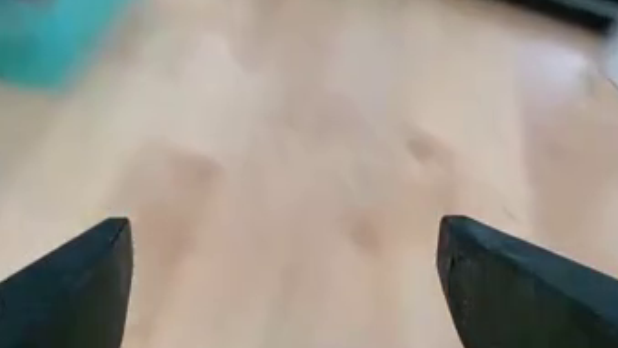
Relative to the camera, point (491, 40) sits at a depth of 485 mm.
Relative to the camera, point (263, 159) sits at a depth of 337 mm.
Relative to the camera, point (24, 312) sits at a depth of 67 mm.
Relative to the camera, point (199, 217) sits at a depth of 300 mm.
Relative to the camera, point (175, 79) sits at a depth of 358 mm.
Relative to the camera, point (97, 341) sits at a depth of 85 mm.
